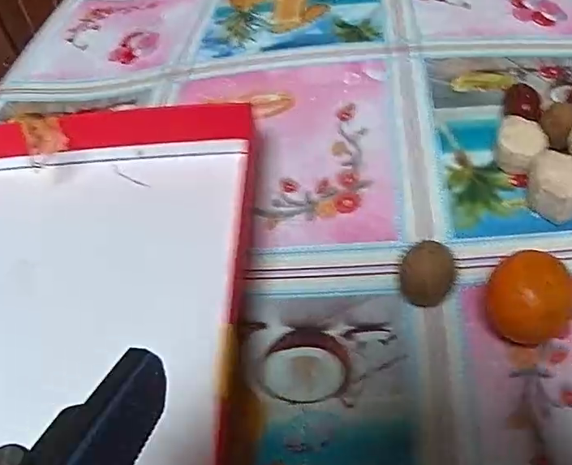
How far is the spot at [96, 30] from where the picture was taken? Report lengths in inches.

The depth of the spot at [96, 30] is 14.6 inches.

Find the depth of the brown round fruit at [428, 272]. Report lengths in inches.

Along the camera's viewing axis, the brown round fruit at [428, 272] is 6.6 inches out.

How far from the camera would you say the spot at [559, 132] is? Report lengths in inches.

The estimated depth of the spot at [559, 132] from the camera is 7.8 inches.

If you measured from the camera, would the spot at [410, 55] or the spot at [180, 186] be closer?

Of the spot at [410, 55] and the spot at [180, 186], the shallower in depth is the spot at [180, 186].

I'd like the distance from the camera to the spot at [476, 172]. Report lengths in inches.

The spot at [476, 172] sits 8.3 inches from the camera.

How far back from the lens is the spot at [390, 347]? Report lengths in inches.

The spot at [390, 347] has a depth from the camera of 6.7 inches.

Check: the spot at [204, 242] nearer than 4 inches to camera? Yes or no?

No

